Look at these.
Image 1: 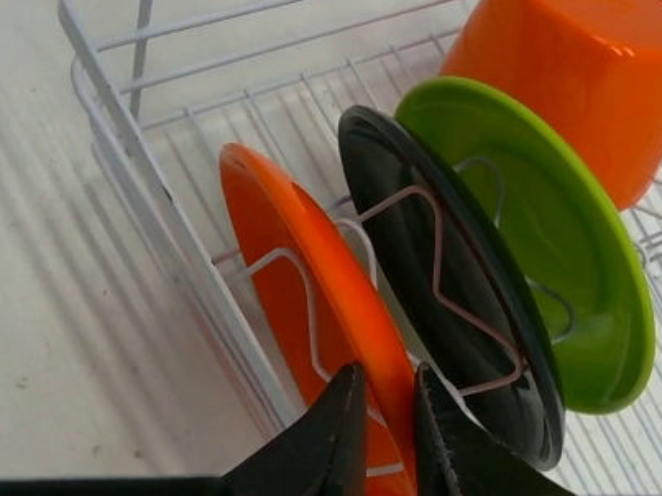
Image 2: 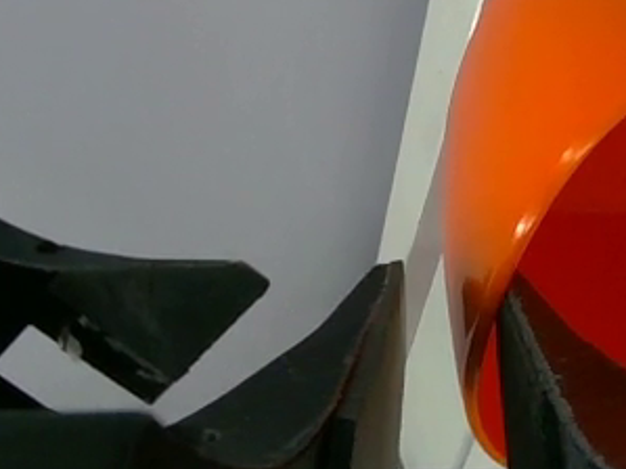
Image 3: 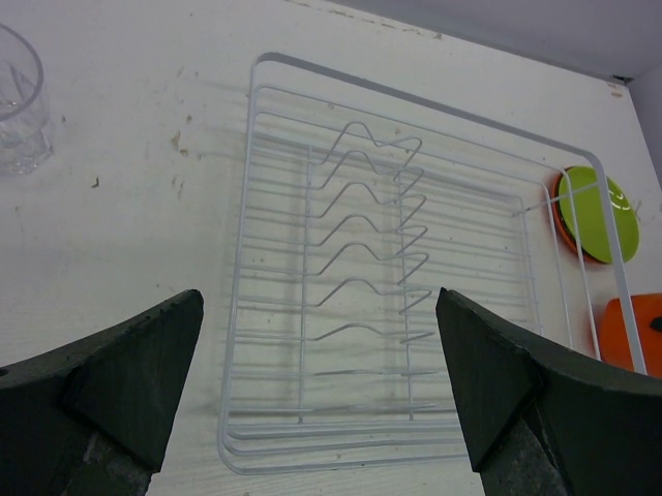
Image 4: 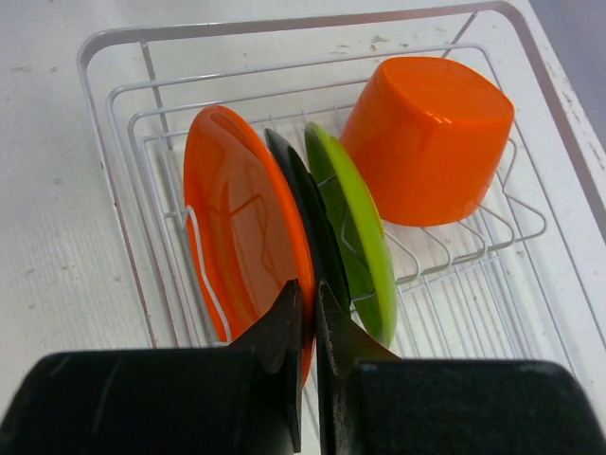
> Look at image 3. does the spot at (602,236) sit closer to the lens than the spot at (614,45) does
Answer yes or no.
Yes.
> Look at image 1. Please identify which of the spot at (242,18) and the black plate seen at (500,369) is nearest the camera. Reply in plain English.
Closer: the black plate seen at (500,369)
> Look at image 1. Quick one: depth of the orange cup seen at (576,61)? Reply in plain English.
It's roughly 244 millimetres from the lens.
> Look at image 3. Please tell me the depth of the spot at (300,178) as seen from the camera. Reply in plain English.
Around 428 millimetres.
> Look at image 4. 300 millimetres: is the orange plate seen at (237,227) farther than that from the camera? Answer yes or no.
No.
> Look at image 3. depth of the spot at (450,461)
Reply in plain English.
I'd say 407 millimetres.
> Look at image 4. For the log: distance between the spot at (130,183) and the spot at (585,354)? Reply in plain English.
It's about 446 millimetres.
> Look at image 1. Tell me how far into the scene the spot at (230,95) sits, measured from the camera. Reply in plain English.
Around 315 millimetres.
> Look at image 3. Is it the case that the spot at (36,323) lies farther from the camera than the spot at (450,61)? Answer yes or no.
No.
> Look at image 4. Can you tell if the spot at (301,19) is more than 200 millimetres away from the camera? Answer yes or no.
Yes.
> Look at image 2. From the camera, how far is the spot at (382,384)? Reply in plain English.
Looks like 92 millimetres.
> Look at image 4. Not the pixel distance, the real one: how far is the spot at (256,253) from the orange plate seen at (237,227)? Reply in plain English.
That's roughly 20 millimetres.
